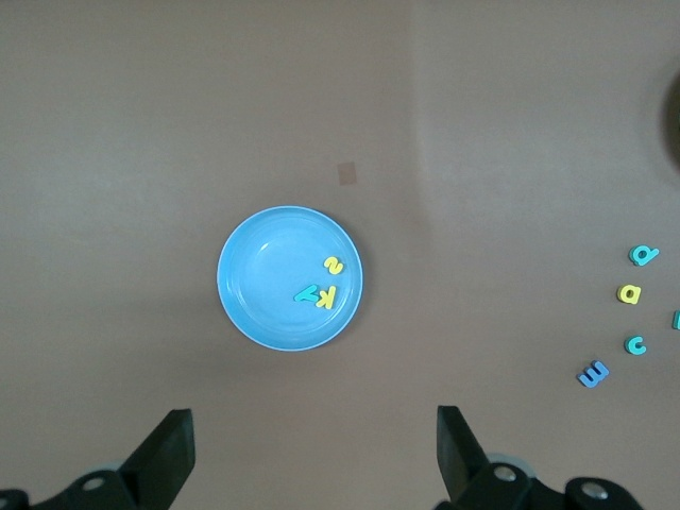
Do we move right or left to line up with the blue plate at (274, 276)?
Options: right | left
left
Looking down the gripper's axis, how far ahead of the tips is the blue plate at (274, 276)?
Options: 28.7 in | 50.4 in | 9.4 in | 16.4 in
16.4 in
